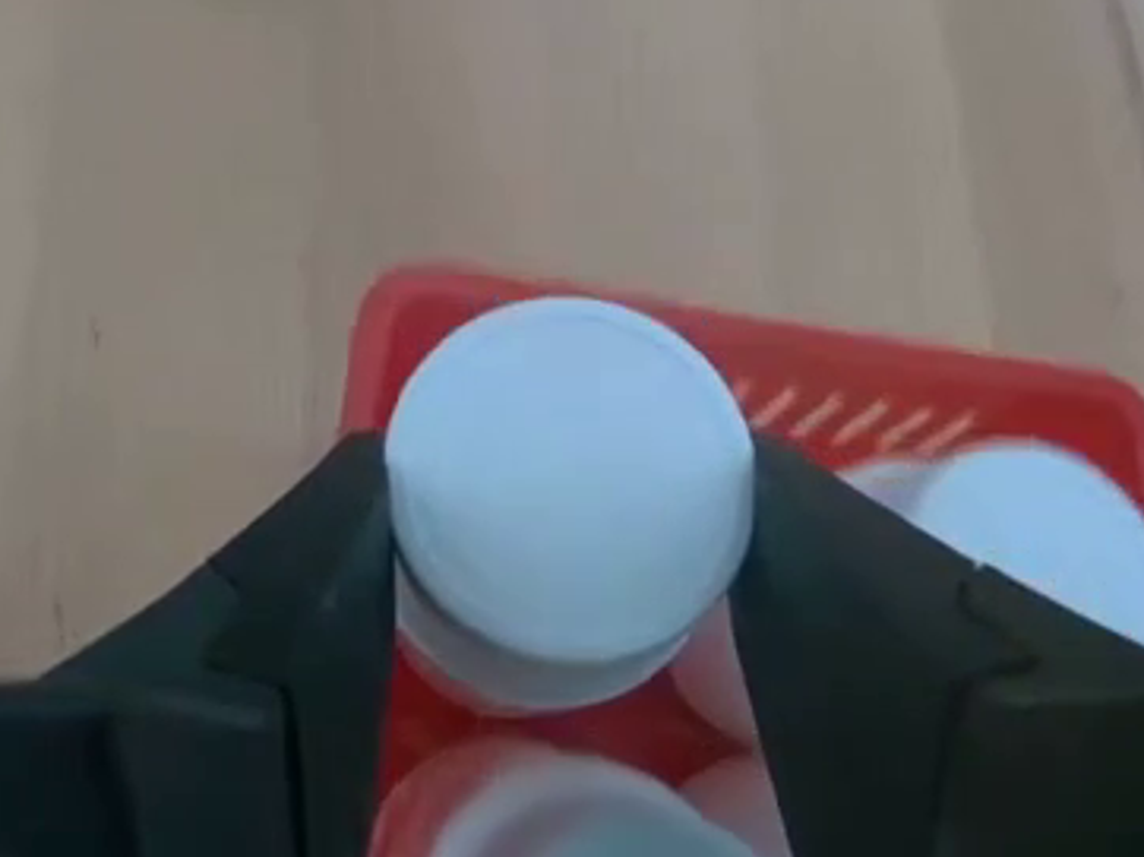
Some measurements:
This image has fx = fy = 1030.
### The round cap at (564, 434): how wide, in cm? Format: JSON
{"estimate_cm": 3.3}

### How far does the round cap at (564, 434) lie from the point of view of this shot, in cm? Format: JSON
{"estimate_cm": 9.6}

